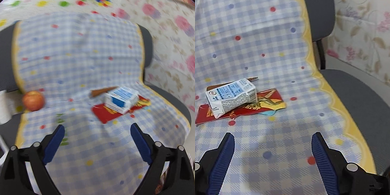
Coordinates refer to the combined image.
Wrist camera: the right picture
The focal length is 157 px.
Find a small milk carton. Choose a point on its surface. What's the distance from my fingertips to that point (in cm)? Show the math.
Where the fingertips would meet: at (273, 139), depth ≈ 12.9 cm
Small milk carton: at (232, 96), depth ≈ 32.6 cm
Forward = object depth − fingertip depth = 32.6 − 12.9 = 19.7 cm
Right of the fingertips ≈ -8.5 cm
Down from the fingertips ≈ -3.6 cm
Total distance = √(forward² + right² + down²) = √(19.7² + (-8.5)² + (-3.6)²) = 21.8 cm
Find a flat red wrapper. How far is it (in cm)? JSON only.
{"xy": [245, 110], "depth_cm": 32.9}
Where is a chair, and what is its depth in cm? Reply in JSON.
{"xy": [359, 96], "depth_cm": 31.2}
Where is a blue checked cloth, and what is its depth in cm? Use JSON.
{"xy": [225, 33], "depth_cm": 40.1}
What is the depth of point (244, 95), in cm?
32.1
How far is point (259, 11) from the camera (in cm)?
38.9
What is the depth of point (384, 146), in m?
0.21
